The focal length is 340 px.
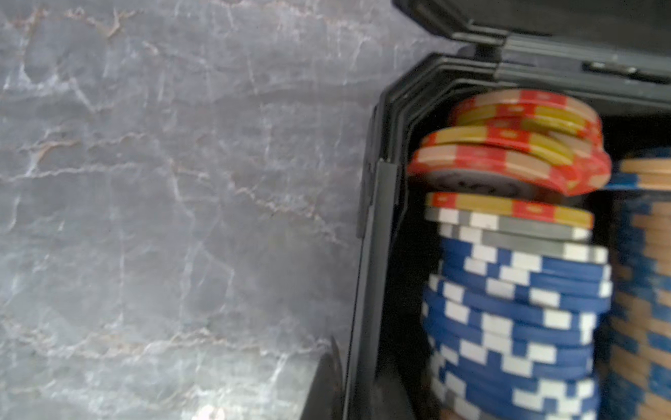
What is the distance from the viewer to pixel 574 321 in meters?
0.071

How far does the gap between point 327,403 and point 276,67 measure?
10.4 cm

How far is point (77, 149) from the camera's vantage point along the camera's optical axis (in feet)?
0.419

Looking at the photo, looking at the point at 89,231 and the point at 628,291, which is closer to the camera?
the point at 628,291

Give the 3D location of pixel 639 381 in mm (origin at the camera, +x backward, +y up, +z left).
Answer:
(-84, -38, -73)

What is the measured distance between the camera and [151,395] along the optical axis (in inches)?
5.14

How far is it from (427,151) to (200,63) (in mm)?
95

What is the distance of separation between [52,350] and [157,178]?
0.224 ft

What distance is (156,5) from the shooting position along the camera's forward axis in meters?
0.126

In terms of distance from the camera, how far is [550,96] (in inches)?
3.00

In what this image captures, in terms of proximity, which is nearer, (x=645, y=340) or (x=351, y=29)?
(x=645, y=340)

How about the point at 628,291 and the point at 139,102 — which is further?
the point at 139,102

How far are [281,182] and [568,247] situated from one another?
9.1 cm

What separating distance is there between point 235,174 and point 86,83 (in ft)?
0.212

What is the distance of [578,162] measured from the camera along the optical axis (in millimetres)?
74

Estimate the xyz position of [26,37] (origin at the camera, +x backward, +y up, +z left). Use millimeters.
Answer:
(-126, 61, 117)

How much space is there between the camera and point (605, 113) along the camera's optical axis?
0.088m

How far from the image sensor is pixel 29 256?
5.09 inches

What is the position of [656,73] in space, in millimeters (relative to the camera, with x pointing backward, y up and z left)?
(-81, 32, -80)

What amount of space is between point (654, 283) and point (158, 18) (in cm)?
17.3

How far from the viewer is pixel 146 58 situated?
127 millimetres
